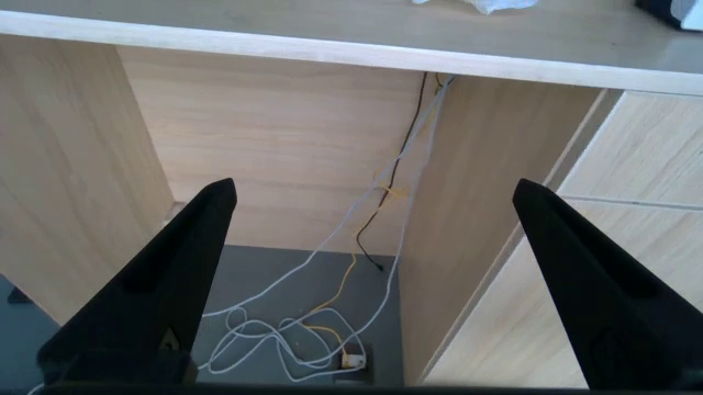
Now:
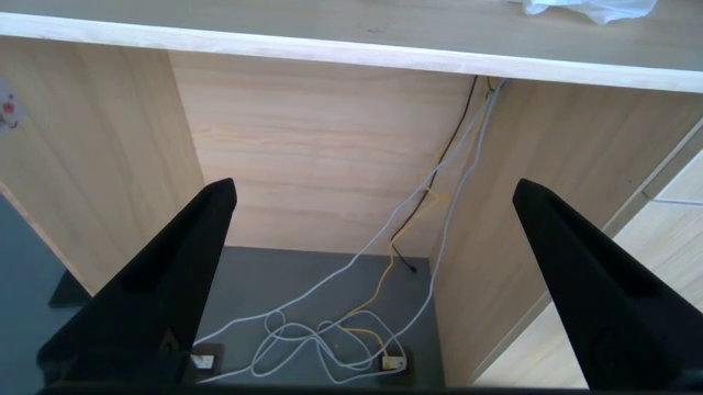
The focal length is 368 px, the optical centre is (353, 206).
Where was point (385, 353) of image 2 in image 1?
[343, 351]
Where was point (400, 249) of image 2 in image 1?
[365, 247]
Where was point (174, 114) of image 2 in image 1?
[124, 109]
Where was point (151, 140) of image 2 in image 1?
[95, 135]
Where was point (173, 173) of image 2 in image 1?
[123, 168]
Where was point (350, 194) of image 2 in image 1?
[312, 191]
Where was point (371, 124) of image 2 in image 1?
[325, 120]
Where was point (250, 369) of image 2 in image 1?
[208, 366]
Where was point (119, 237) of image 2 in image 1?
[57, 231]
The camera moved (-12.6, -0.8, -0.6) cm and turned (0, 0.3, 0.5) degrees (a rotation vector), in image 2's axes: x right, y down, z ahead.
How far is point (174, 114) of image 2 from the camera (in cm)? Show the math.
Match in image 1: (124, 109)
Lens distortion: small
Without the rotation = (124, 109) rotated by (0, -0.3, -0.5) degrees = (120, 111)
Parallax in x = 120 - 174 = -54 px
Pixels from centre = 120 - 353 = -233 px
Depth = (focal length * move right - pixels from centre * move ahead) / parallax = (368 * (-12.6) - (-233) * (-0.6)) / (-54) = (-4636.8 - 139.8) / (-54) = -4776.6 / (-54) = 88.5 cm
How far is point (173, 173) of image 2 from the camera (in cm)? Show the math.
Match in image 1: (123, 168)
Lens distortion: small
Without the rotation = (123, 168) rotated by (0, -0.3, -0.5) degrees = (120, 170)
Parallax in x = 120 - 173 = -53 px
Pixels from centre = 120 - 353 = -233 px
Depth = (focal length * move right - pixels from centre * move ahead) / parallax = (368 * (-12.6) - (-233) * (-0.6)) / (-53) = (-4636.8 - 139.8) / (-53) = -4776.6 / (-53) = 90.1 cm
